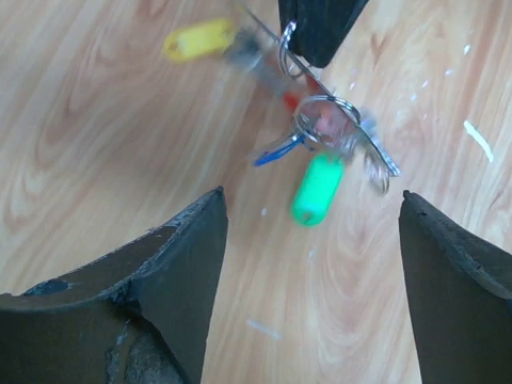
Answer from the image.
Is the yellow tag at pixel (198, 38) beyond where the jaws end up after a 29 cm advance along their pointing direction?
No

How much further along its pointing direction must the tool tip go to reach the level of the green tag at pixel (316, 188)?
8.4 cm

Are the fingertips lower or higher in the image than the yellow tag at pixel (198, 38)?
Lower

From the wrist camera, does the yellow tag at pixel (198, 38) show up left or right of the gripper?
Left

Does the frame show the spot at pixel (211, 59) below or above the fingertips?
Above

